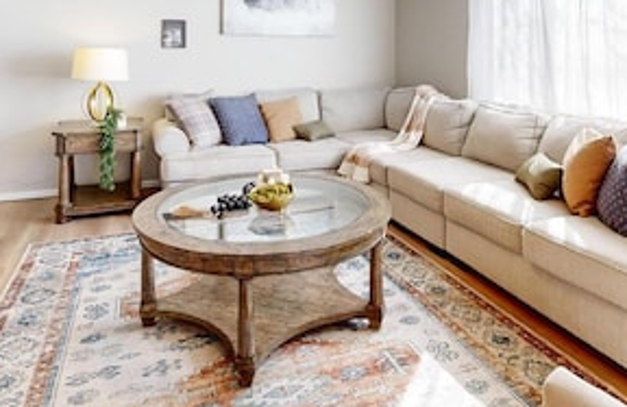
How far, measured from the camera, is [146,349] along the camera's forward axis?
2239 millimetres

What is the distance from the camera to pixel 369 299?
2497 millimetres

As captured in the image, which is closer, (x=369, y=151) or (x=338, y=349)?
(x=338, y=349)

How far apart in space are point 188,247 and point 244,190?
80 cm

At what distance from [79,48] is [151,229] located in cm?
258

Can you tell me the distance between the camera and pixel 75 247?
3356 mm

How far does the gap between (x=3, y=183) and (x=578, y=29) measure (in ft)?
14.6

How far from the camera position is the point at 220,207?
2.39 metres

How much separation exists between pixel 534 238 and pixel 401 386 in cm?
86

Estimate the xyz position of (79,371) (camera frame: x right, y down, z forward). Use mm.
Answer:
(-874, 597, 2107)

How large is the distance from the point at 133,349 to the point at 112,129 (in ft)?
6.88

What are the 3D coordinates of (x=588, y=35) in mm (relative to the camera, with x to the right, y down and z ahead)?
(1715, -1056, 3046)

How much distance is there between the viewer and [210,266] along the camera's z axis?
6.14 ft

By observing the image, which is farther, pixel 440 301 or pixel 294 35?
pixel 294 35

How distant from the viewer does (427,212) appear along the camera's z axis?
319 centimetres

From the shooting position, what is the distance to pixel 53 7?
4076 millimetres

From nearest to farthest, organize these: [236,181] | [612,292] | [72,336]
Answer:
[612,292] → [72,336] → [236,181]

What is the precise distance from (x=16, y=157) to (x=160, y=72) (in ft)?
4.38

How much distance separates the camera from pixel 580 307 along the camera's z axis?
2.14m

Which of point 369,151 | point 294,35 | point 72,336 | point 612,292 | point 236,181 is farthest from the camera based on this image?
point 294,35

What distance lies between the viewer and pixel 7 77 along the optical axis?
410 cm

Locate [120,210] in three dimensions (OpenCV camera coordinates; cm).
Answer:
(-146, 0, 403)
